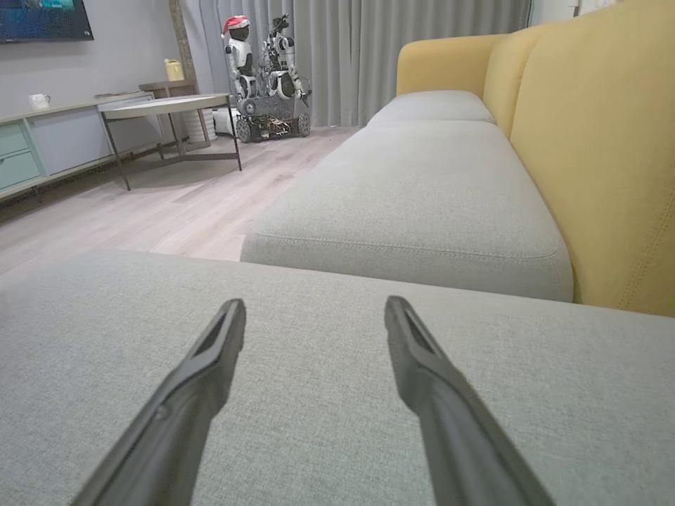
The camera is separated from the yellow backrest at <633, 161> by 46.3 cm.
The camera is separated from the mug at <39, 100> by 193.0 cm.
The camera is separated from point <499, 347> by 29.0 cm.
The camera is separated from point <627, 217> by 46.3 cm.
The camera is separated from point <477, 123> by 133.3 cm.
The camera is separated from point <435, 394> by 7.5 cm.
